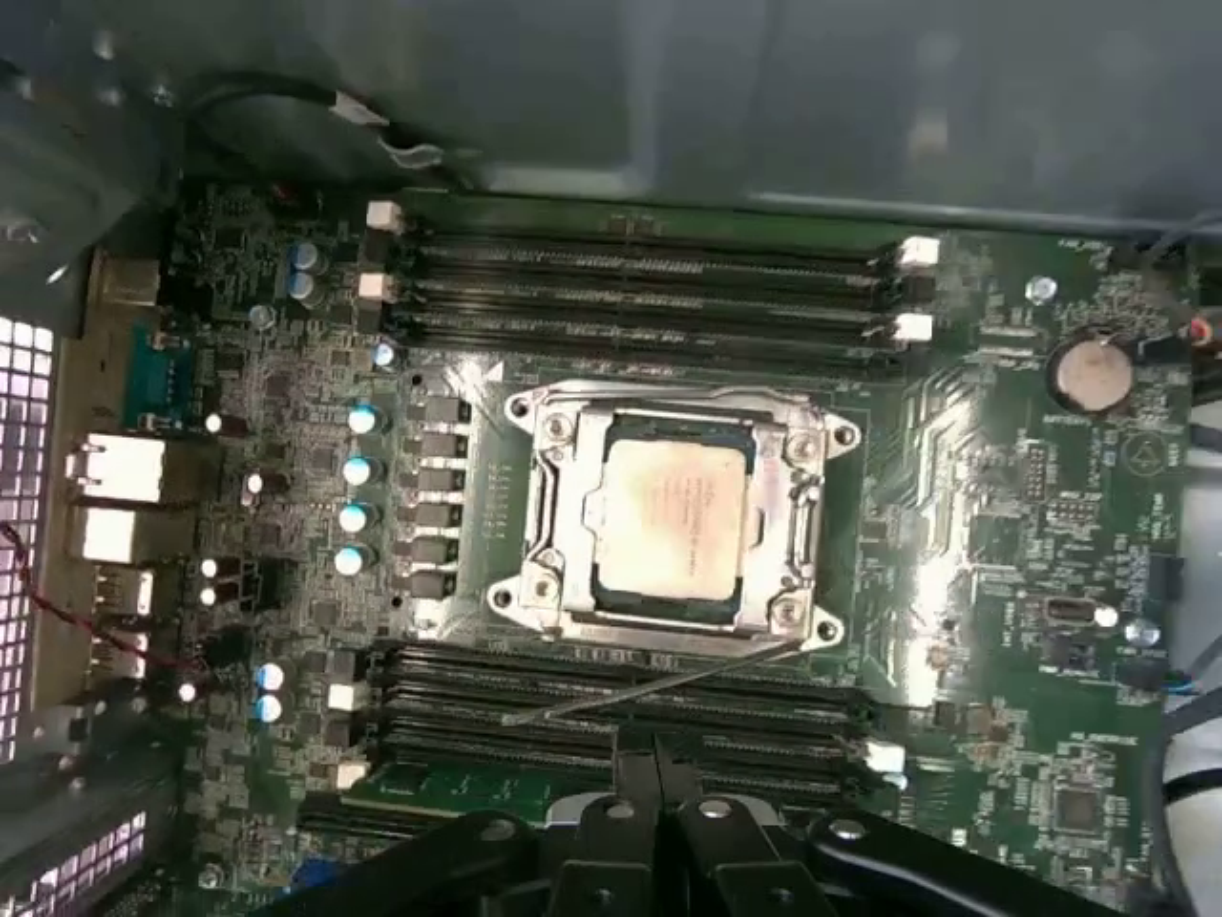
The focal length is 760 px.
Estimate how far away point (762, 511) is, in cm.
21.8
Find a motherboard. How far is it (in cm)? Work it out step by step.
Location: (548, 453)
Endpoints: (196, 548), (1177, 584)
Size in pixels = sqrt((1177 - 196)**2 + (584 - 548)**2) = 982 px
Real size ~ 29.3 cm
Distance = focal length * real size / size in pixels = 760 * 29.3 / 982 = 22.7 cm
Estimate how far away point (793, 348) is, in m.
0.22
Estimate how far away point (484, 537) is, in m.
0.23
